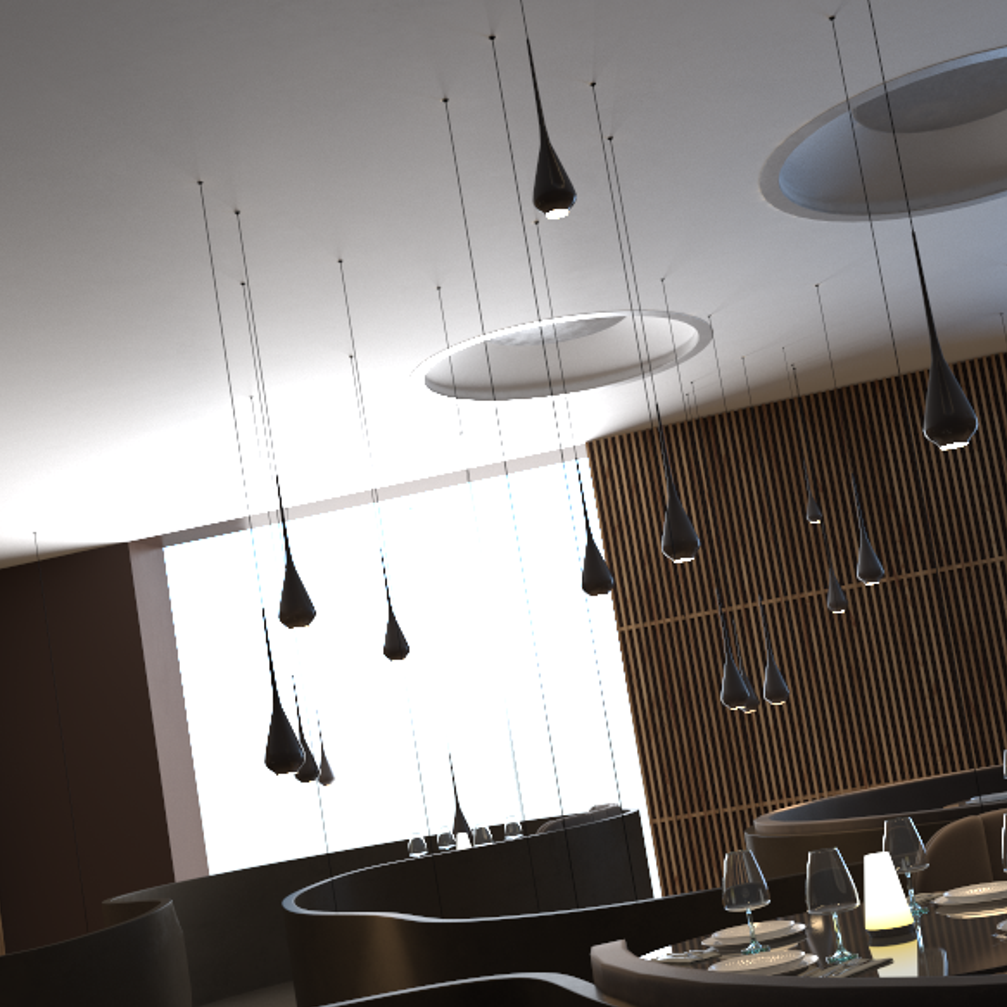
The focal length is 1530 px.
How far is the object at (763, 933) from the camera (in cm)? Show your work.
Opposite edges: (705, 941), (805, 929)
Actual size ≈ 31.7 cm
Size in pixels = √((805 - 705)² + (941 - 929)²) = 101 px
Depth = focal length · actual size / size in pixels = 1530 · 31.7 / 101 = 480.2 cm
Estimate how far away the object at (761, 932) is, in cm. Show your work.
Opposite edges: (708, 942), (803, 926)
Actual size ≈ 30.5 cm
Size in pixels = √((803 - 708)² + (942 - 926)²) = 96 px
Depth = focal length · actual size / size in pixels = 1530 · 30.5 / 96 = 486.1 cm
